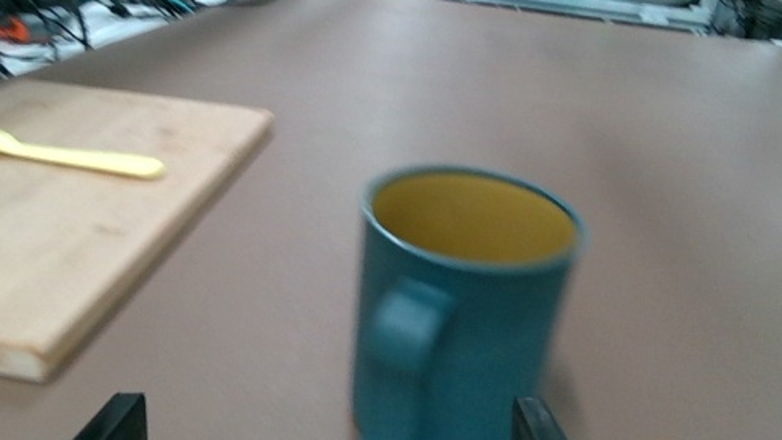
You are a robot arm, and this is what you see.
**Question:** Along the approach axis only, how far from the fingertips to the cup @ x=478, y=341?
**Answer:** 2.9 cm

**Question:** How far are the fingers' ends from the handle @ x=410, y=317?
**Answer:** 3.4 cm

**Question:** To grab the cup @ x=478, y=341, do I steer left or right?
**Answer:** right

